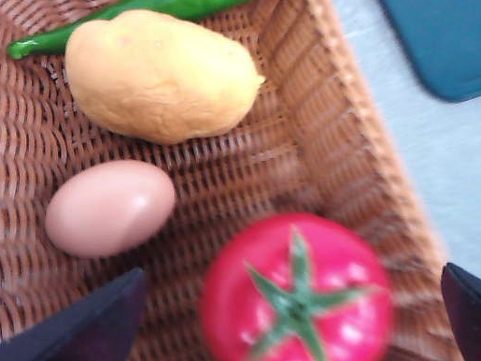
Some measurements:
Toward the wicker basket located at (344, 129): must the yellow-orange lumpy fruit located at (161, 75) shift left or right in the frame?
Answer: right
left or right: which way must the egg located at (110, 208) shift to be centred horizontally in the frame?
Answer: right
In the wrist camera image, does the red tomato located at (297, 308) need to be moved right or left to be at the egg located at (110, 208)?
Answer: left
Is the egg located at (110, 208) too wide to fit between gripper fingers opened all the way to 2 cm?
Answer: yep
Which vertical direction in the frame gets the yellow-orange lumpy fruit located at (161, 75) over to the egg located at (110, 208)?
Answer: down
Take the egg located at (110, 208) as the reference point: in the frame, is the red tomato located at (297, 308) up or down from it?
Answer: down
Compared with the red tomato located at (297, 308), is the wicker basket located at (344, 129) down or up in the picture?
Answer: up
